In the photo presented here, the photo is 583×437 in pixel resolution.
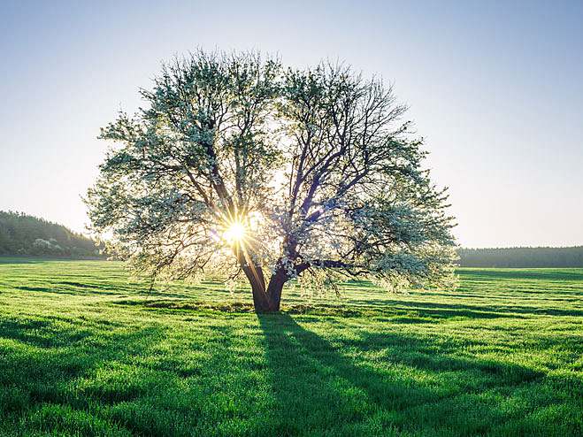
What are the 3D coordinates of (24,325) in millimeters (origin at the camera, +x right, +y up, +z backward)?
(-9700, -3867, -14410)

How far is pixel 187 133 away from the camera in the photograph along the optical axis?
21302mm

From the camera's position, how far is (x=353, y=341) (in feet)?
47.8

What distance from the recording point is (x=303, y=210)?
74.5 ft

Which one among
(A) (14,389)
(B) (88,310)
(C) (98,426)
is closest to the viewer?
(C) (98,426)

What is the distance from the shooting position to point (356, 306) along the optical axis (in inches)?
1306

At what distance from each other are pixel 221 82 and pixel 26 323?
15.0 m

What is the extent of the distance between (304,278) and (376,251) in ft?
20.5

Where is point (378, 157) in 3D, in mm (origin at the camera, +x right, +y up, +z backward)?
(5007, 3505, -22900)

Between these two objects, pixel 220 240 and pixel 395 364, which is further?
pixel 220 240

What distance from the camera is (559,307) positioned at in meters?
35.1

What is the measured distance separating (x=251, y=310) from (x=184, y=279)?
486 cm

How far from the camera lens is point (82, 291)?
40.9m

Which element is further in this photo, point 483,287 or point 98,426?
point 483,287

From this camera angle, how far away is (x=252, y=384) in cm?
865

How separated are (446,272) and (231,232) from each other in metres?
12.7

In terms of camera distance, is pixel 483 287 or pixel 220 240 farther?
pixel 483 287

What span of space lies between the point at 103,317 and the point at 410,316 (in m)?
18.8

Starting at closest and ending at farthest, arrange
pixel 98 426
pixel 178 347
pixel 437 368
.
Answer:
1. pixel 98 426
2. pixel 437 368
3. pixel 178 347

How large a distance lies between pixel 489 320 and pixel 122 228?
22.2 meters

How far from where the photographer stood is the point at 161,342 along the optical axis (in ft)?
42.1

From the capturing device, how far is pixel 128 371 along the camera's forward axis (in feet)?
30.1

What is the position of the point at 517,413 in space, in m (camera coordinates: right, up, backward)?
(4.11, -3.54, -7.19)
